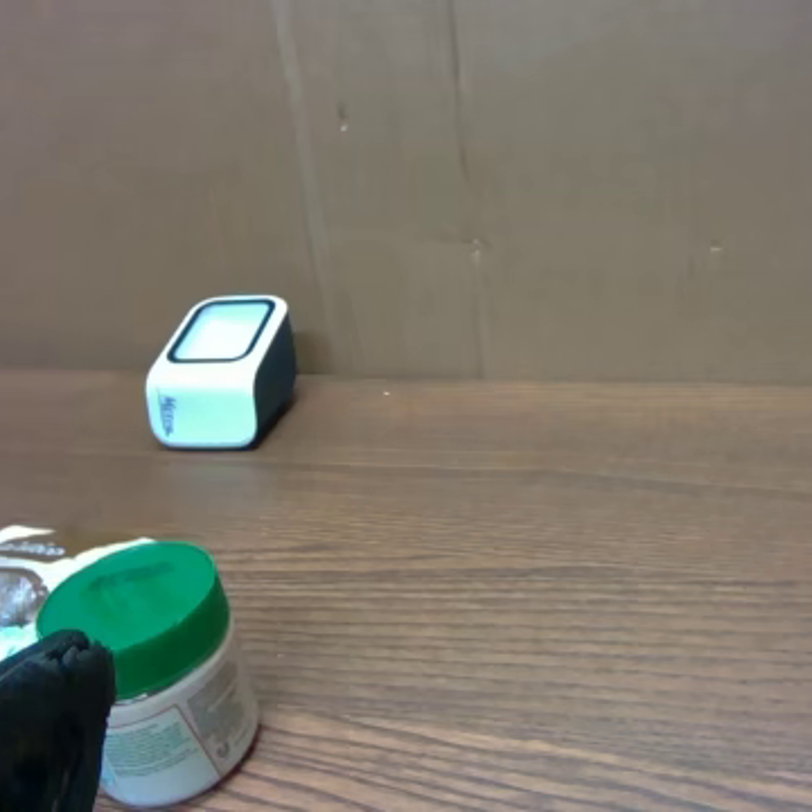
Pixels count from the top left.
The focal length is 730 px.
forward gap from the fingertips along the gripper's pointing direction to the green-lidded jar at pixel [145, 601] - 15 centimetres.
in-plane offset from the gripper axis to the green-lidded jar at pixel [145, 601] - Left by 13 centimetres; down by 11 centimetres.
